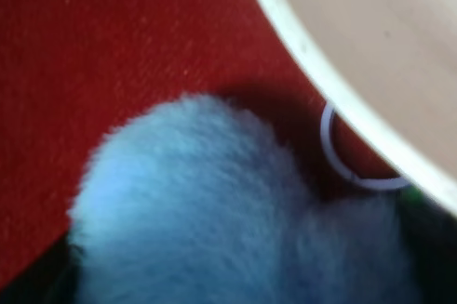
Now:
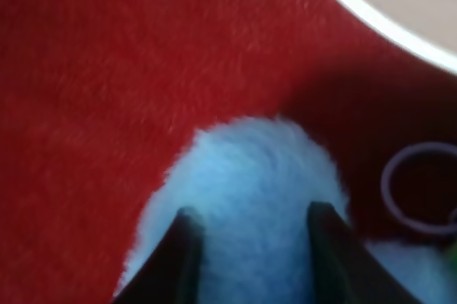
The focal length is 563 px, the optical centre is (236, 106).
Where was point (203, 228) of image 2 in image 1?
moved
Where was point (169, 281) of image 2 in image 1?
on the gripper
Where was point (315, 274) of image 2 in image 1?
on the gripper
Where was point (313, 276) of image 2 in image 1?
on the gripper
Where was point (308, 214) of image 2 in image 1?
on the gripper
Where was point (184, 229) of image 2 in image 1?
on the gripper
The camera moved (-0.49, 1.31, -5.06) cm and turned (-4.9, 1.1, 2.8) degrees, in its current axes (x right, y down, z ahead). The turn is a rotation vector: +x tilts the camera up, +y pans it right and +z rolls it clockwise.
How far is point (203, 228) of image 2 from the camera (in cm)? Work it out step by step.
Same point in image 1: it moved, so can't triangulate
Estimated depth ≈ 10.7 cm
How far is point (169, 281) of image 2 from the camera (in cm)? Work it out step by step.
Same point in image 1: it moves with the camera, so can't triangulate
Estimated depth ≈ 9.1 cm
